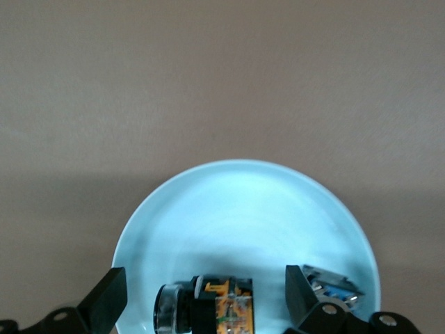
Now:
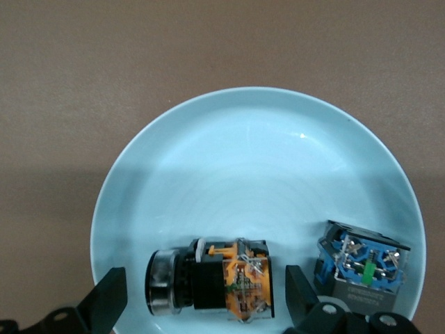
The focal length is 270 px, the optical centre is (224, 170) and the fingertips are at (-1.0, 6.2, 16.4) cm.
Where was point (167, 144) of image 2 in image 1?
[175, 198]
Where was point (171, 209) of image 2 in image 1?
[176, 249]
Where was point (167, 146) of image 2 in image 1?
[174, 199]
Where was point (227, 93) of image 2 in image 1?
[224, 163]
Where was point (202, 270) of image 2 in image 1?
[199, 305]
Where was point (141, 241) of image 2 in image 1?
[150, 275]
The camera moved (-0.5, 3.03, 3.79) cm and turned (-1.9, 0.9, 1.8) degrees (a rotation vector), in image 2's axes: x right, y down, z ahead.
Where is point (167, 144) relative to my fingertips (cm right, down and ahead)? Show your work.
Same point in image 1: (175, 198)
Lens distortion: small
With the camera's turn undone = (175, 198) rotated by (1.9, -0.9, -1.8) degrees = (172, 191)
Parallax in y = 191 − 144 = 47 px
Pixels from centre = 191 − 170 = 21 px
Depth = (focal length × move down − pixels from centre × move ahead) ÷ parallax = (270 × 3.03 − 21 × 3.79) ÷ 47 = (818.1 − 79.59) ÷ 47 = 738.51 ÷ 47 = 15.7 cm
Right of the camera = (x − centre x) × depth ÷ focal length = (167 − 224) × 15.7 ÷ 270 = -3.3 cm
Down from the camera = (y − centre y) × depth ÷ focal length = (144 − 170) × 15.7 ÷ 270 = -1.5 cm
Offset = (right, down, depth) − fingertips = (-3.3, -1.5, 15.7) − (-1.0, 6.2, 16.4) = (-2.3, -7.7, -0.7) cm
Would the fingertips close on that exact spot? no
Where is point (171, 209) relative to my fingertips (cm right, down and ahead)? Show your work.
Same point in image 1: (176, 249)
Lens distortion: small
With the camera's turn undone = (176, 249) rotated by (1.9, -0.9, -1.8) degrees = (174, 241)
Parallax in y = 241 − 209 = 32 px
Pixels from centre = 241 − 170 = 71 px
Depth = (focal length × move down − pixels from centre × move ahead) ÷ parallax = (270 × 3.03 − 71 × 3.79) ÷ 32 = (818.1 − 269.09) ÷ 32 = 549.01 ÷ 32 = 17.2 cm
Right of the camera = (x − centre x) × depth ÷ focal length = (171 − 224) × 17.2 ÷ 270 = -3.4 cm
Down from the camera = (y − centre y) × depth ÷ focal length = (209 − 170) × 17.2 ÷ 270 = 2.5 cm
Offset = (right, down, depth) − fingertips = (-3.4, 2.5, 17.2) − (-1.0, 6.2, 16.4) = (-2.4, -3.7, 0.8) cm
Would the fingertips close on that exact spot? no
